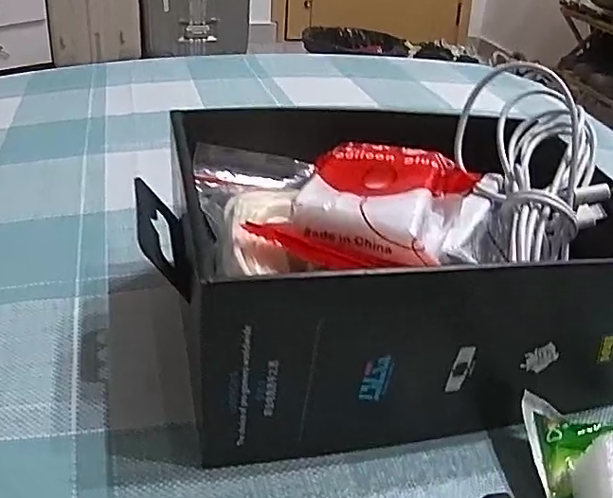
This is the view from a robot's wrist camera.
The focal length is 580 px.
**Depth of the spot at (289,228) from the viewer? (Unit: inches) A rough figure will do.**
I'd estimate 7 inches.

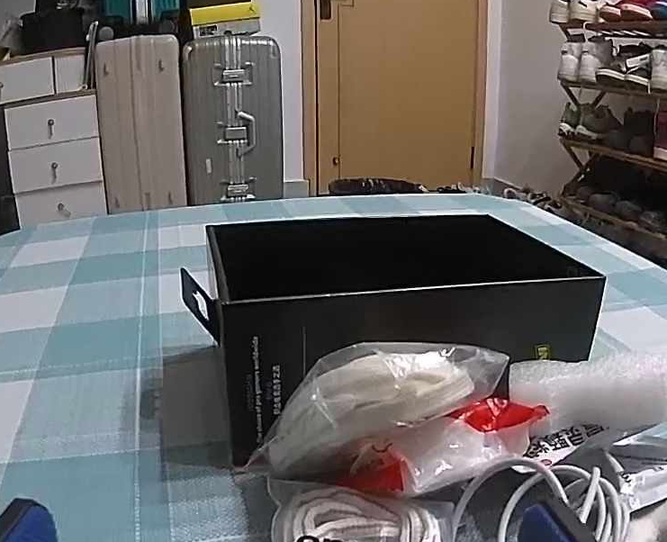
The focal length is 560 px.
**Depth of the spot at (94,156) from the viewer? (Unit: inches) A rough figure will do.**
I'd estimate 72 inches.

